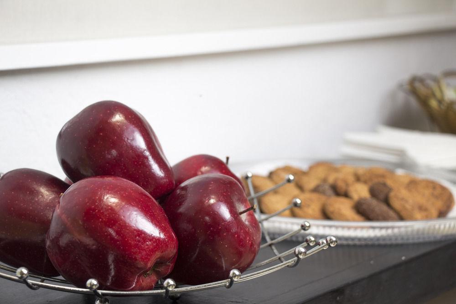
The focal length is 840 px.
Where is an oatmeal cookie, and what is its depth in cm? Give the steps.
Location: (411, 205)
Edge pixels: (388, 195), (437, 216)
Span in the image = √((437 − 388)² + (216 − 195)²) = 53 px
Physical span ≈ 5.6 cm
Depth = focal length × physical span / span in the image = 840 × 5.6 / 53 = 88.8 cm
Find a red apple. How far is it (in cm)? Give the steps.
Location: (111, 235)
Edge pixels: (52, 215), (174, 258)
Span in the image = √((174 − 52)² + (258 − 215)²) = 129 px
Physical span ≈ 8.9 cm
Depth = focal length × physical span / span in the image = 840 × 8.9 / 129 = 58.0 cm
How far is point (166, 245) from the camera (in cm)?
59.1
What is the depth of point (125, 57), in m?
0.923
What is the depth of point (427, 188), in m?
0.936
